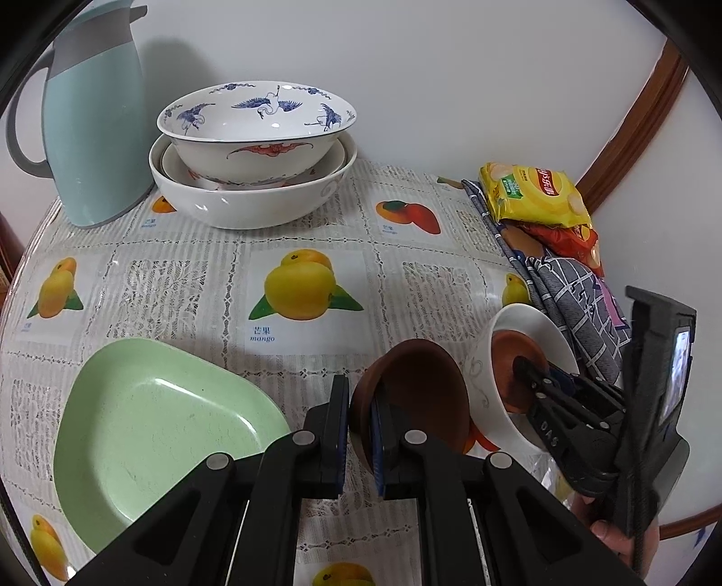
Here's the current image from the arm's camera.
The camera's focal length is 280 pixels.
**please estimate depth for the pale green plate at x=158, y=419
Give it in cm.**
12.5

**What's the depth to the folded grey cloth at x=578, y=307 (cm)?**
24.3

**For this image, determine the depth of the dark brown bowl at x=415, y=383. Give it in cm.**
13.2

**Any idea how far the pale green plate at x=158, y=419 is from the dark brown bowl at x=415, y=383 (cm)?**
15.0

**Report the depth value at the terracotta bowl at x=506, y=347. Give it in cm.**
19.4

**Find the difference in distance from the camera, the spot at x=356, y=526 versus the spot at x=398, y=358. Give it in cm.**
2.1

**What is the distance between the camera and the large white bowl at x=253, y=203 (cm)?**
17.1

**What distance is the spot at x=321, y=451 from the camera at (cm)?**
7.5

